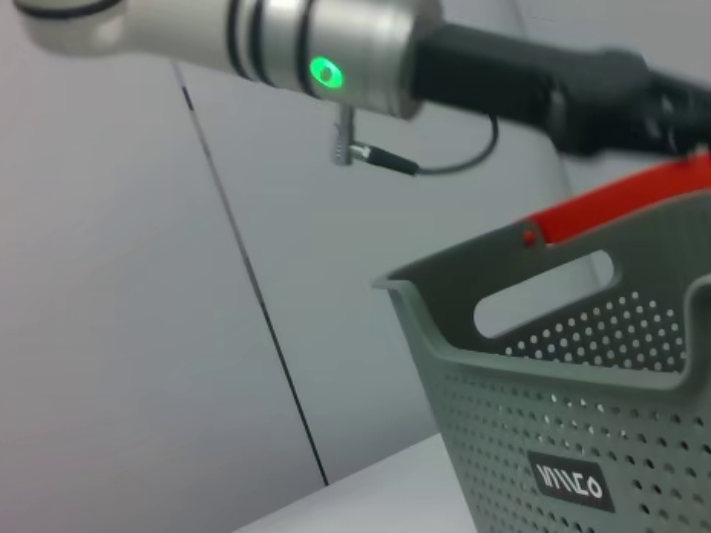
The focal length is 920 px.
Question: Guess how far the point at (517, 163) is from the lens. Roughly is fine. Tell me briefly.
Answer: Close to 92cm.

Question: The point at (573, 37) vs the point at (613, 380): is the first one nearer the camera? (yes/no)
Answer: no

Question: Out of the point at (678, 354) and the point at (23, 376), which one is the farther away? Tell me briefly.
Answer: My answer is the point at (23, 376).

